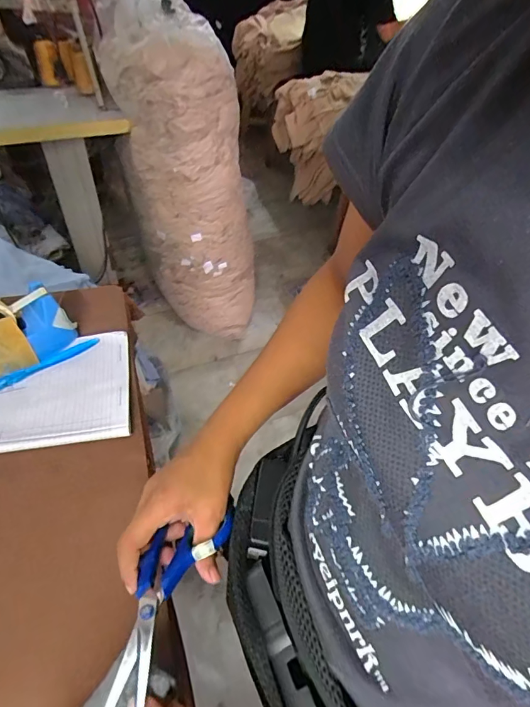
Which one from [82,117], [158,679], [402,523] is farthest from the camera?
[82,117]

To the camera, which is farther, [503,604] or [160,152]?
[160,152]

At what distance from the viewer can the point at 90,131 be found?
43.39 inches

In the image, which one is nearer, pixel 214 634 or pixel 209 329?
pixel 214 634

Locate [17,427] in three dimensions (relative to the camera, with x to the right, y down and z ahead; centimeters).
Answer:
(-27.1, 8.1, 46.3)

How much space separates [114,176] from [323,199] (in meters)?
0.894

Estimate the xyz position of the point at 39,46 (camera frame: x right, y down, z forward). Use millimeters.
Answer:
(-613, -837, 1131)

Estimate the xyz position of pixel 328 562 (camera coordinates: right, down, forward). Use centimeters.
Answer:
(3.9, 12.9, 26.6)

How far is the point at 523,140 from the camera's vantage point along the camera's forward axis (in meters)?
0.158

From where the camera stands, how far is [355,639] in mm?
253

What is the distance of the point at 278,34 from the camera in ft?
6.475

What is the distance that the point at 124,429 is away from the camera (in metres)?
0.472

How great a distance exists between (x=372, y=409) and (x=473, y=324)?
0.062m

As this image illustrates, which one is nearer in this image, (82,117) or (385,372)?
(385,372)

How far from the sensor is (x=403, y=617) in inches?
9.01

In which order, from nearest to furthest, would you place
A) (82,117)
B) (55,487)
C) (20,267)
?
(55,487) < (20,267) < (82,117)

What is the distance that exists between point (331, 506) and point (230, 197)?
1202 mm

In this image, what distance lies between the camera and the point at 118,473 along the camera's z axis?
45.6cm

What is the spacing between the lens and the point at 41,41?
1124 millimetres

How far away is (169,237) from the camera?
4.401 ft

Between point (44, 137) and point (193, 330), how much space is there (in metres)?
0.803

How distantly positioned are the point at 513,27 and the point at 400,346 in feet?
0.437

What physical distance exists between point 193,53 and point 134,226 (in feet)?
3.282
